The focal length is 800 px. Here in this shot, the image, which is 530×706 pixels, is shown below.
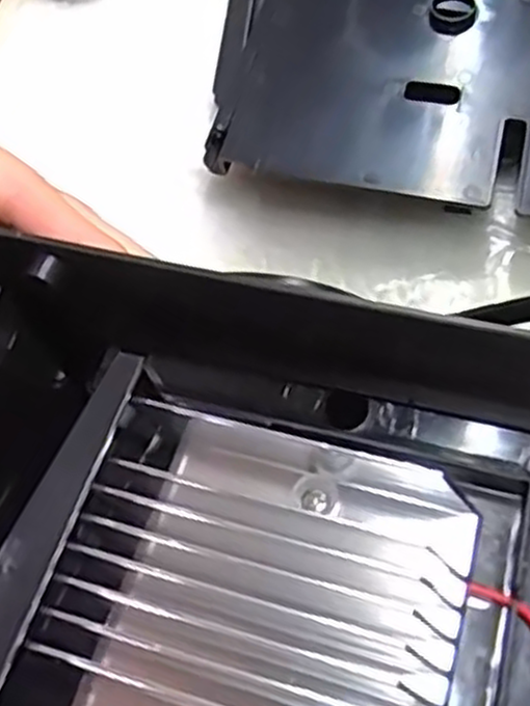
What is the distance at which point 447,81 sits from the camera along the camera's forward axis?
0.33 metres

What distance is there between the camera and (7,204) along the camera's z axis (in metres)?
0.20

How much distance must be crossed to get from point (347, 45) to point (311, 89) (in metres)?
0.03

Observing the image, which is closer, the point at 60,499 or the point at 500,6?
the point at 60,499

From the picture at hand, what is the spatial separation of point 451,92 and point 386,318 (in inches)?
7.62

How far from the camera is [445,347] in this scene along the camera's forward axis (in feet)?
0.55

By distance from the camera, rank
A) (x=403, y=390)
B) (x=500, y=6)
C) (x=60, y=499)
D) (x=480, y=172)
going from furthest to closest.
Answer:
1. (x=500, y=6)
2. (x=480, y=172)
3. (x=403, y=390)
4. (x=60, y=499)

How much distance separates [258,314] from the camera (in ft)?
0.58

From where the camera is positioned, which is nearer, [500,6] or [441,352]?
[441,352]

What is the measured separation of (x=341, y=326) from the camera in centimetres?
17.1

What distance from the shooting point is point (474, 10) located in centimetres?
33.6

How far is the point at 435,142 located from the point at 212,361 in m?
0.16

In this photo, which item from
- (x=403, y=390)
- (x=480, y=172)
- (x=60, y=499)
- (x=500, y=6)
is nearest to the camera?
(x=60, y=499)

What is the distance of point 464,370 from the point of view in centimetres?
17.2

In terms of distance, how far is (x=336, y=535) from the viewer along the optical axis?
0.589ft

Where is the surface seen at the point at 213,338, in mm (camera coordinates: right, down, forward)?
(-12, -4, 194)

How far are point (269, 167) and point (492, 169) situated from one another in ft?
0.29

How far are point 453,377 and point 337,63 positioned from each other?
20.3 cm

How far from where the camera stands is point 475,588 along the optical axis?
169 millimetres

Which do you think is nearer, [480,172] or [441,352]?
[441,352]

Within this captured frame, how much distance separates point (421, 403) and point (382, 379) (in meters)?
0.01

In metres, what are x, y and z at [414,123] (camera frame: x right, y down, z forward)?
(0.061, -0.093, 0.313)

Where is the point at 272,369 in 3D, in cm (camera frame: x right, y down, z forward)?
(0.2, 0.4, 19.5)
